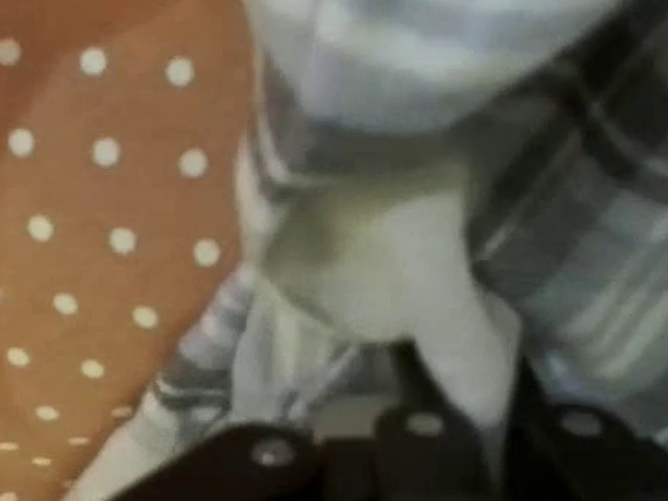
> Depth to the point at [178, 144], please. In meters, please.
Roughly 0.198 m.
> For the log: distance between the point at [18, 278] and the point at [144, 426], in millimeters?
Roughly 41 mm.
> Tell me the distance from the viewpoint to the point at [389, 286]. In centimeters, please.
Roughly 14.3 cm.
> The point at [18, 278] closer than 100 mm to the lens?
No.
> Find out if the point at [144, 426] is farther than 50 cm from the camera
No.
